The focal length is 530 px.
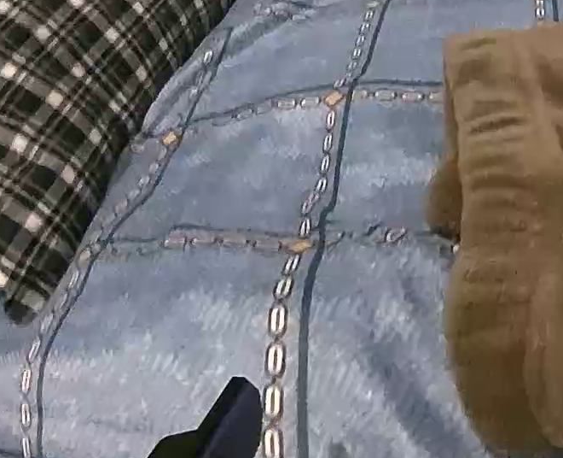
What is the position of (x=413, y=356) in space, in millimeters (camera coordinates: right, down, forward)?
(45, 45, 175)

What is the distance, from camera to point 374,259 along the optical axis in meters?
0.209

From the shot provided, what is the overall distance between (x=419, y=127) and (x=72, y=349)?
215 millimetres

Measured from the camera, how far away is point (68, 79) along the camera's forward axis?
0.339 metres

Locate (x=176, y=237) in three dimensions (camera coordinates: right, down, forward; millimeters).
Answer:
(-55, 4, 269)

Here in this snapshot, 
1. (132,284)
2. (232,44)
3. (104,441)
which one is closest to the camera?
(104,441)

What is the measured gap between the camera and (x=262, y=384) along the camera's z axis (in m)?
0.189

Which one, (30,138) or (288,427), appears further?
(30,138)

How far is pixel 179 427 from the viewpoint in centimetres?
19.1

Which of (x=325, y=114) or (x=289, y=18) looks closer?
(x=325, y=114)

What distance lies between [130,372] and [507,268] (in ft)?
0.514

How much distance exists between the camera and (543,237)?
5.71 inches

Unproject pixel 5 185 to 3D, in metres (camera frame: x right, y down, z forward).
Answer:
(-0.173, -0.027, 0.292)

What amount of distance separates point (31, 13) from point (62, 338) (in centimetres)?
23.4

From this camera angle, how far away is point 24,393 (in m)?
0.233

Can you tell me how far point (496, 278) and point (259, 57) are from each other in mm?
311

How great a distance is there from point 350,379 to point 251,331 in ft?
0.151

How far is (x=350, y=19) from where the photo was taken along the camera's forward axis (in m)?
0.394

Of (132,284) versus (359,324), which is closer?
(359,324)

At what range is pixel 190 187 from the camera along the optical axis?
12.54 inches

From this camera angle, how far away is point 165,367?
0.207 meters

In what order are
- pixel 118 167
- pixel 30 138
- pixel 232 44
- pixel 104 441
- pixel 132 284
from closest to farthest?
pixel 104 441 → pixel 132 284 → pixel 30 138 → pixel 118 167 → pixel 232 44

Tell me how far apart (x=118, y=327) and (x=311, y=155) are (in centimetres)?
14.4
